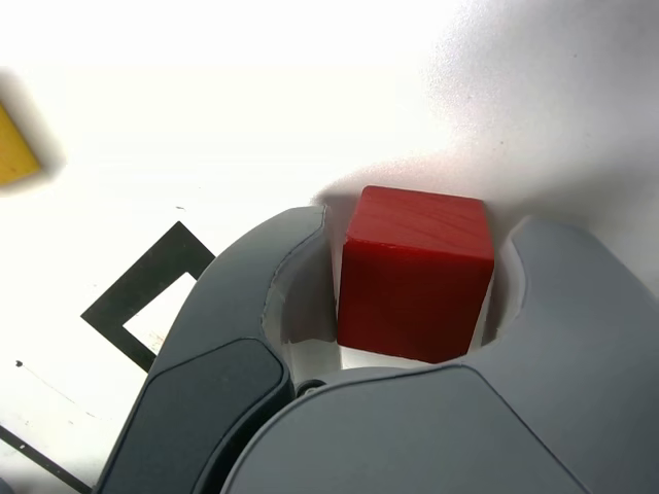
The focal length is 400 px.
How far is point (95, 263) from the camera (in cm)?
19.2
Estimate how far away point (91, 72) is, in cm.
14.4
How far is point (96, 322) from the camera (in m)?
0.21
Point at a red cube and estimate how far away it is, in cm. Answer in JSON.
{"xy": [416, 277], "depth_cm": 11.1}
